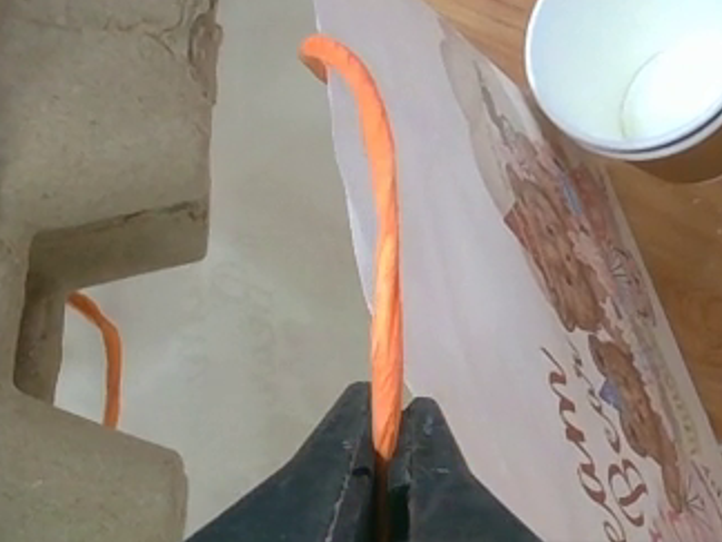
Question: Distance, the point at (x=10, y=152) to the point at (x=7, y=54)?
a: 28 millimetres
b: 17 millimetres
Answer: b

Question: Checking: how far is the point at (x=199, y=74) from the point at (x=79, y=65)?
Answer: 24 millimetres

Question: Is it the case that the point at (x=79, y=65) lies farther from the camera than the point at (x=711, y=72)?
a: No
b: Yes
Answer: a

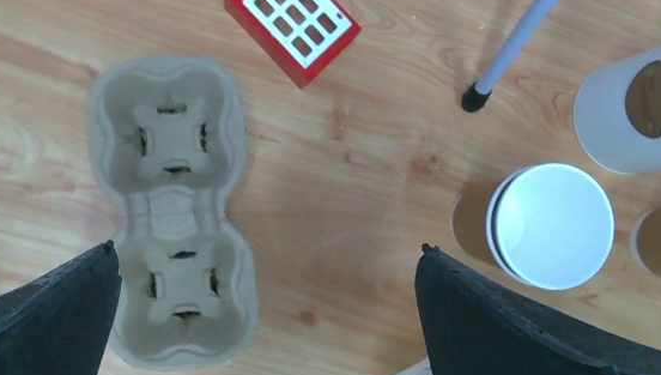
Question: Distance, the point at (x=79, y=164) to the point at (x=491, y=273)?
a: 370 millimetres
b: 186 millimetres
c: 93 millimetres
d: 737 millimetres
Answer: a

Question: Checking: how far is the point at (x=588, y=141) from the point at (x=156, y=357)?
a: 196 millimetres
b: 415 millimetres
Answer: b

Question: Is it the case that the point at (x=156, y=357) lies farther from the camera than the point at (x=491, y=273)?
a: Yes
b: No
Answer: b

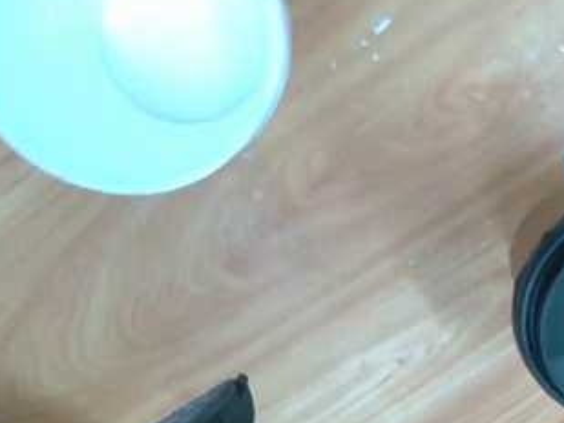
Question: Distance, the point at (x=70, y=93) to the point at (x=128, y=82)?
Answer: 16 millimetres

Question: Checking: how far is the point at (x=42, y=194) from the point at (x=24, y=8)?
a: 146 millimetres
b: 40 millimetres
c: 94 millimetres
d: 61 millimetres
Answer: a

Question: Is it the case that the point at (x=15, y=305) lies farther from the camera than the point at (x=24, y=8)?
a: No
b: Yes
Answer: b

